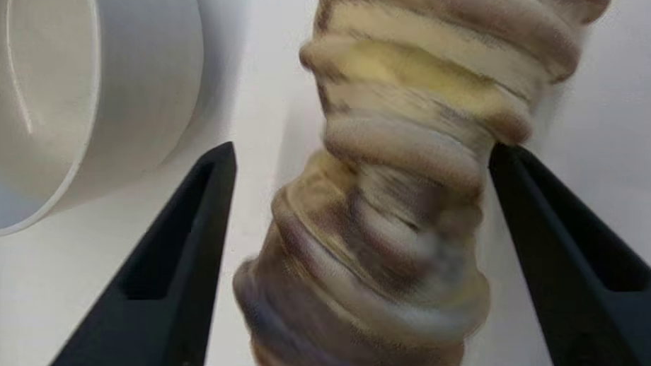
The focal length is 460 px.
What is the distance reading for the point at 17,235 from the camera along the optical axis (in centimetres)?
22.0

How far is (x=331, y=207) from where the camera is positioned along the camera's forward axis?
0.092 meters

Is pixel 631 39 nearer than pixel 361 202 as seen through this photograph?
No

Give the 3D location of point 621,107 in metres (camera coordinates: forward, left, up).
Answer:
(0.121, -0.080, 0.021)

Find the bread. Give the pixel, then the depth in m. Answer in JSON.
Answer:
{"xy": [411, 128], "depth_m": 0.088}

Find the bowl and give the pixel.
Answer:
(86, 57)

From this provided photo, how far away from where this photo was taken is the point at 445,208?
0.305 feet

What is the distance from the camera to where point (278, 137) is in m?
0.159

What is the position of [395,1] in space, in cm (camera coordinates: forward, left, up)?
(8.7, -1.4, 3.5)

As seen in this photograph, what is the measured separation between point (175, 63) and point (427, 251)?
92mm

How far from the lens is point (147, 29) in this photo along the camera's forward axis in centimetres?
11.9

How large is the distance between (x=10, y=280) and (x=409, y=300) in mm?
222

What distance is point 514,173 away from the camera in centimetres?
10.0

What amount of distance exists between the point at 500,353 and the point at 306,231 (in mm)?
93

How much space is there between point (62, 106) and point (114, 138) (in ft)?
0.244

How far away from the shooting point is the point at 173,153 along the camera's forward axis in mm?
176

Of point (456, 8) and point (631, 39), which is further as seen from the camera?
point (631, 39)

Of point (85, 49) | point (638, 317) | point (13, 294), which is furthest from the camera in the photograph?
point (13, 294)

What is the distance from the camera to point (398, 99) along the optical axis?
90 mm
